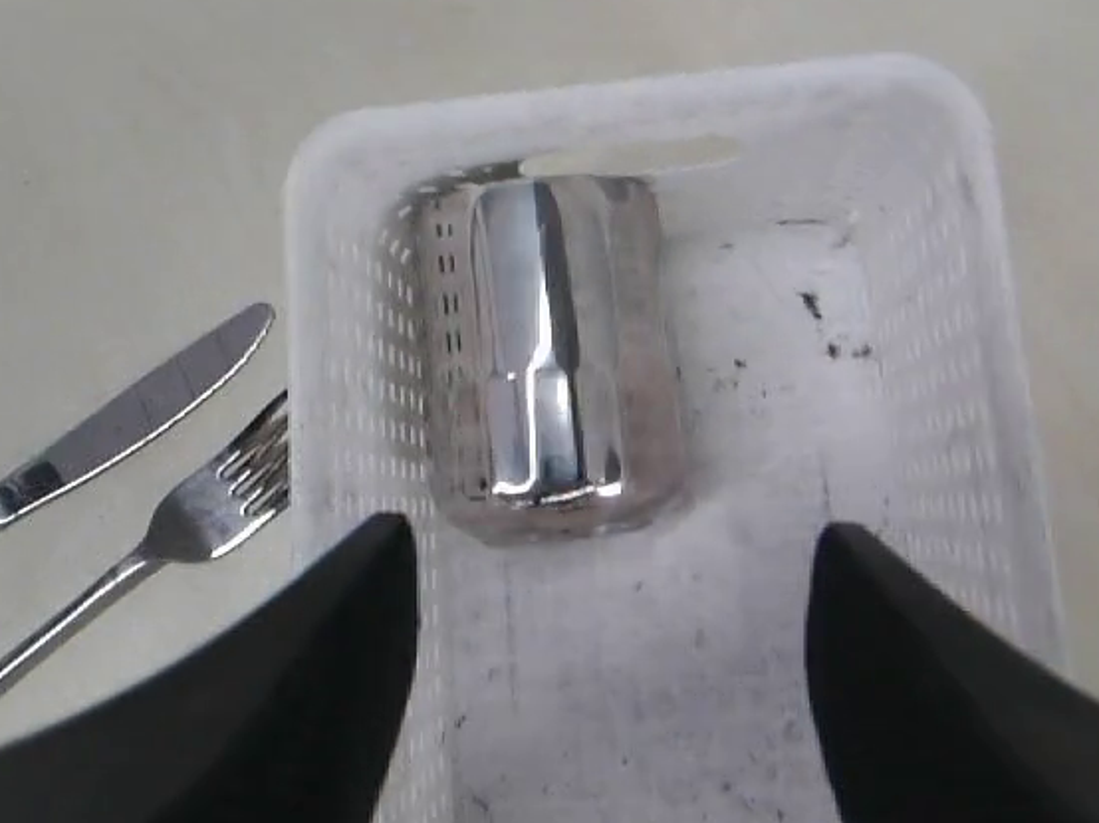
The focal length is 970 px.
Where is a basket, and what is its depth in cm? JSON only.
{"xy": [610, 701], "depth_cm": 27.1}
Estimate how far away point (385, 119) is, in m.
0.209
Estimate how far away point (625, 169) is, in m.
0.240
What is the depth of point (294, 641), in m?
0.085
